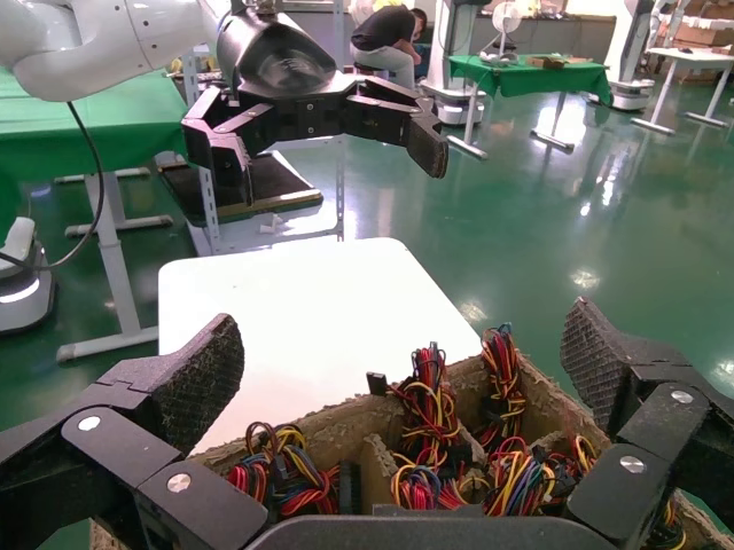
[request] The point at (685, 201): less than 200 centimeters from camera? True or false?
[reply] false
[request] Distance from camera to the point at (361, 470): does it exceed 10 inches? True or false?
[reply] true
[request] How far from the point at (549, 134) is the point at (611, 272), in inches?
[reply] 75.5 inches
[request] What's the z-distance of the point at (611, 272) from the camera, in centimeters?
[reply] 229.0 centimeters
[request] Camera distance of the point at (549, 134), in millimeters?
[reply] 3856 millimeters
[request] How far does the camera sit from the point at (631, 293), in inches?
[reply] 84.9 inches
